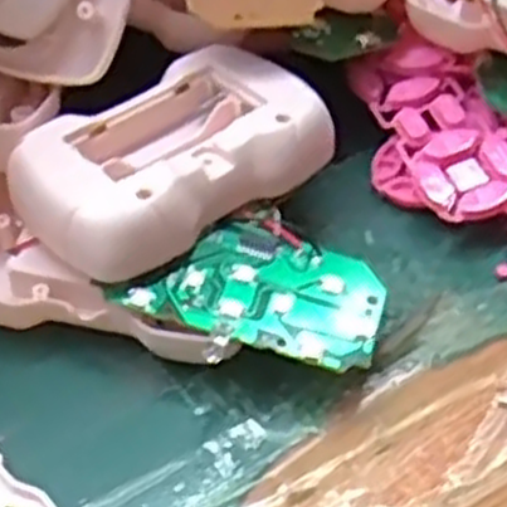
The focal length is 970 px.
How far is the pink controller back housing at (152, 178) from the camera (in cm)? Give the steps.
Opposite edges: (29, 232), (313, 91)
True size ~ 8.7 cm
Apparent size = sqrt((313 - 29)**2 + (232 - 91)**2) = 317 px
Distance from the camera = focal length * true size / apparent size = 970 * 8.7 / 317 = 26.6 cm
